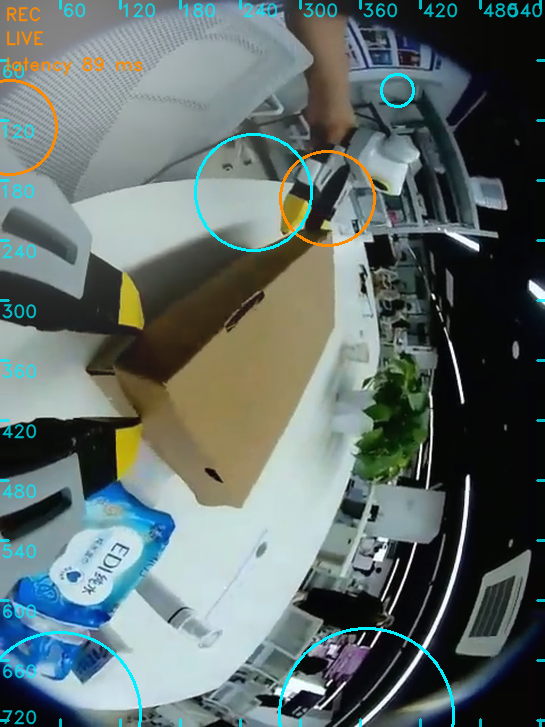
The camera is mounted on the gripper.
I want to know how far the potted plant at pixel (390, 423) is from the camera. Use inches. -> About 21.1 inches.
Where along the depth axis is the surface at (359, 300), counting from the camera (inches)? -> About 38.6 inches.
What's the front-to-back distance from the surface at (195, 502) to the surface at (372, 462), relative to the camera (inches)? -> About 11.9 inches.
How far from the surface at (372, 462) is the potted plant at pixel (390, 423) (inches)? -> About 4.8 inches.
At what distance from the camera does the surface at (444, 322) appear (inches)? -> About 189.3 inches.
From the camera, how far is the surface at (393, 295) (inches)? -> About 201.8 inches.
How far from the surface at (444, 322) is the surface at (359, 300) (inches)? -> About 240.7 inches.
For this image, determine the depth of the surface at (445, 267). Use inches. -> About 159.9 inches.
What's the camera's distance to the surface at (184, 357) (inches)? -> About 3.8 inches.
